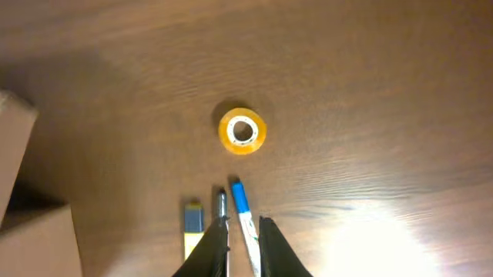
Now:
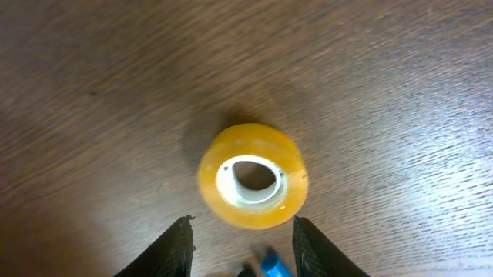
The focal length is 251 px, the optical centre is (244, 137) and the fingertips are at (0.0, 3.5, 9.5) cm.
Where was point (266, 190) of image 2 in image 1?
[247, 139]
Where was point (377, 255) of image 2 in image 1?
[290, 192]
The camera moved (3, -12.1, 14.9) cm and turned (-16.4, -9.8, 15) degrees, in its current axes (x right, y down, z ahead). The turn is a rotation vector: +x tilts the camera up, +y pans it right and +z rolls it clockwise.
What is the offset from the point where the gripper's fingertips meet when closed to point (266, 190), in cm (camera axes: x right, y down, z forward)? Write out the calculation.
Same point in image 1: (247, 139)
Lens distortion: small
Without the rotation = (247, 139) rotated by (16.4, 9.8, -15) degrees = (282, 59)
Parallax in y = 59 - 190 = -131 px
Pixels from centre = 59 - 137 = -78 px
Depth = (focal length * move down - pixels from centre * move ahead) / parallax = (251 * (-12.1) - (-78) * 14.9) / (-131) = (-3037.1 - (-1162.2)) / (-131) = -1874.9 / (-131) = 14.3 cm
Right of the camera = (x - centre x) * depth / focal length = (266 - 244) * 14.3 / 251 = 1.3 cm
Down from the camera = (y - centre y) * depth / focal length = (190 - 137) * 14.3 / 251 = 3.0 cm
Offset = (right, down, depth) - fingertips = (1.3, 3.0, 14.3) - (0.0, 3.5, 9.5) = (1.3, -0.5, 4.8) cm
Between the fingers? no
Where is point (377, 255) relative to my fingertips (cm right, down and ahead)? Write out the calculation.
Same point in image 1: (290, 192)
Lens distortion: small
Without the rotation = (290, 192) rotated by (16.4, 9.8, -15) degrees = (339, 101)
Parallax in y = 101 - 255 = -154 px
Pixels from centre = 101 - 137 = -36 px
Depth = (focal length * move down - pixels from centre * move ahead) / parallax = (251 * (-12.1) - (-36) * 14.9) / (-154) = (-3037.1 - (-536.4)) / (-154) = -2500.7 / (-154) = 16.2 cm
Right of the camera = (x - centre x) * depth / focal length = (377 - 244) * 16.2 / 251 = 8.6 cm
Down from the camera = (y - centre y) * depth / focal length = (255 - 137) * 16.2 / 251 = 7.6 cm
Offset = (right, down, depth) - fingertips = (8.6, 7.6, 16.2) - (0.0, 3.5, 9.5) = (8.6, 4.1, 6.7) cm
Between the fingers? no
